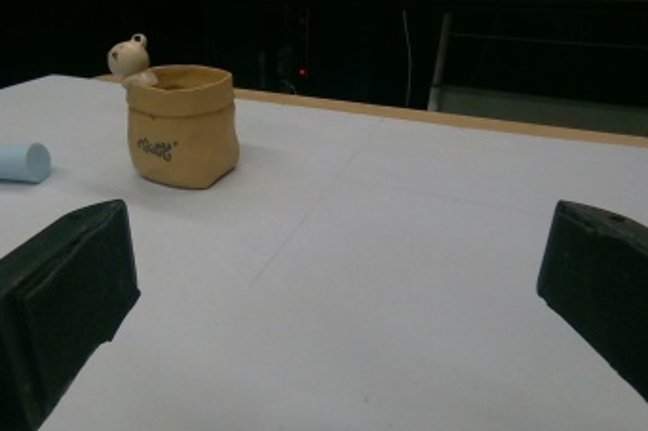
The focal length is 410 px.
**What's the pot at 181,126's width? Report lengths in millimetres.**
78

